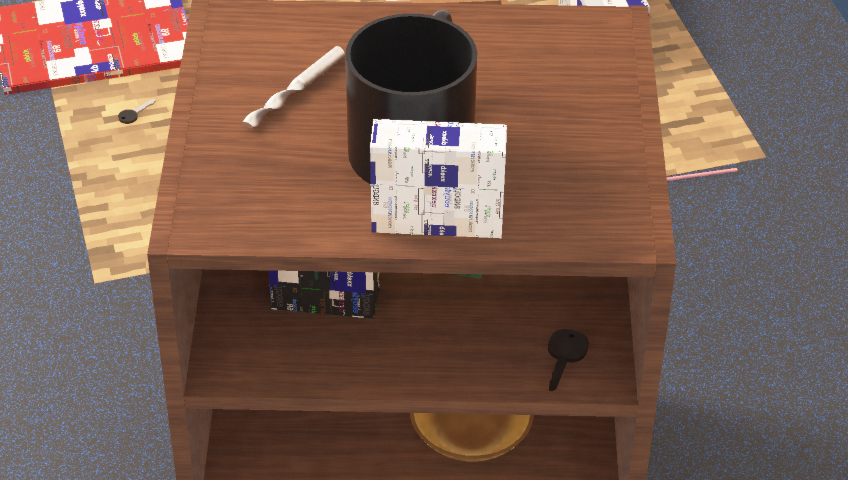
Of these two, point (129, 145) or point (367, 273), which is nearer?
point (367, 273)

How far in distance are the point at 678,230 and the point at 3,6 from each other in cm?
76.4

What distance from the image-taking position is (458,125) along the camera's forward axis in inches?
45.90

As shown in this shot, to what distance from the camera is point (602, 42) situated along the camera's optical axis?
1344mm

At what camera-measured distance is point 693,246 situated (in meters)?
1.787

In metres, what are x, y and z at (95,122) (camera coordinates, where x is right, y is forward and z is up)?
(-0.329, 1.909, 0.118)

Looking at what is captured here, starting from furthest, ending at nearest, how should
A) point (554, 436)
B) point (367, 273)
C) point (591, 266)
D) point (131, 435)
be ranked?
1. point (131, 435)
2. point (554, 436)
3. point (367, 273)
4. point (591, 266)

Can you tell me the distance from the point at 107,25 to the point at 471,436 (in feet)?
2.579

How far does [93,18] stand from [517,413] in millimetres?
912

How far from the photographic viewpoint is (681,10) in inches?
80.80

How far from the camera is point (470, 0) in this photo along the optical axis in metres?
1.936

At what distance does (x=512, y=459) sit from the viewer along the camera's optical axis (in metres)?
1.412

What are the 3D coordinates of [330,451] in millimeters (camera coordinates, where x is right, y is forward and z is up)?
(-70, 1416, -157)

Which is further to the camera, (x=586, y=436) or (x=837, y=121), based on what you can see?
(x=837, y=121)

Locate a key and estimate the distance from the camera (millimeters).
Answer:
(132, 114), 1914 millimeters

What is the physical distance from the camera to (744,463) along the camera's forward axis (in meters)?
1.598

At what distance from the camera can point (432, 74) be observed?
49.54 inches

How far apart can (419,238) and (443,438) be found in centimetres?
26.8
